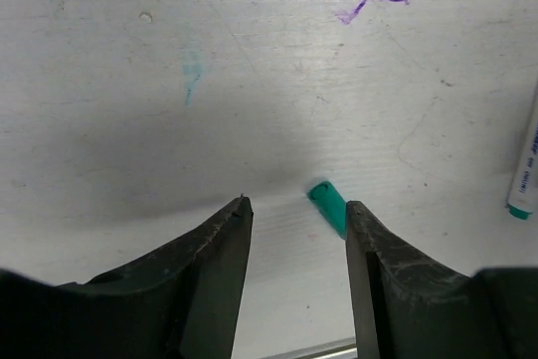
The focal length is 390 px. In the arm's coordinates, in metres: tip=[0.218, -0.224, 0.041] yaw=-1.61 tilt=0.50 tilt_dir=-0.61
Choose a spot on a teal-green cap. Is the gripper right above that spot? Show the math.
Teal-green cap: pixel (323, 195)
Spot straight below the gripper: (282, 177)
Error right in the image ≈ 0.017 m
Error up in the image ≈ -0.008 m
Image right, in the arm's axes = (cos(yaw), sin(yaw)) = (cos(-1.61), sin(-1.61)) = (-0.039, -0.999)
Image up, in the arm's axes = (-sin(yaw), cos(yaw)) = (0.999, -0.039)
Move = error right * image right + error up * image up = 0.017 * (-0.039, -0.999) + (-0.008) * (0.999, -0.039) = (-0.009, -0.017) m
New position = tip + move = (0.218, -0.224) + (-0.009, -0.017) = (0.209, -0.241) m
Distance to move = sqrt((-0.009)^2 + (-0.017)^2) = 0.019 m
Lined up (within 0.02 m)? 0.019 < 0.02, so yes
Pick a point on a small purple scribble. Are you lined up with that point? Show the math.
Small purple scribble: pixel (345, 17)
Spot straight below the gripper: (282, 177)
Error right in the image ≈ 0.025 m
Error up in the image ≈ 0.066 m
Image right, in the arm's axes = (cos(yaw), sin(yaw)) = (cos(-1.61), sin(-1.61)) = (-0.039, -0.999)
Image up, in the arm's axes = (-sin(yaw), cos(yaw)) = (0.999, -0.039)
Move = error right * image right + error up * image up = 0.025 * (-0.039, -0.999) + 0.066 * (0.999, -0.039) = (0.065, -0.028) m
New position = tip + move = (0.218, -0.224) + (0.065, -0.028) = (0.283, -0.252) m
Distance to move = sqrt(0.065^2 + (-0.028)^2) = 0.071 m
Lined up (within 0.02 m)? 0.071 >= 0.02, so no
